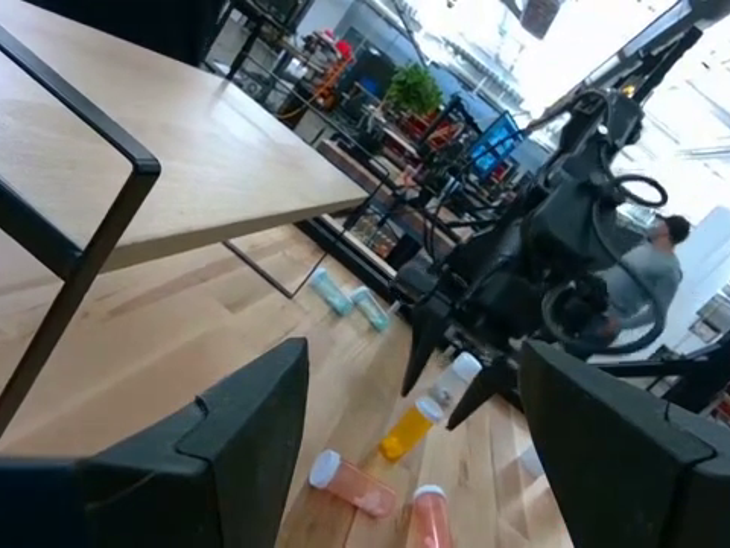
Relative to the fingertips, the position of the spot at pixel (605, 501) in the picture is lower.
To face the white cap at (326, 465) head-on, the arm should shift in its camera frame down.
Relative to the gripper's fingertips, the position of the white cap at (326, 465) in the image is lower.
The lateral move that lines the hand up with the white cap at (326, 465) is 4.7 centimetres to the left.
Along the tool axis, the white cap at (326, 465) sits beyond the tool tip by 18.1 centimetres.
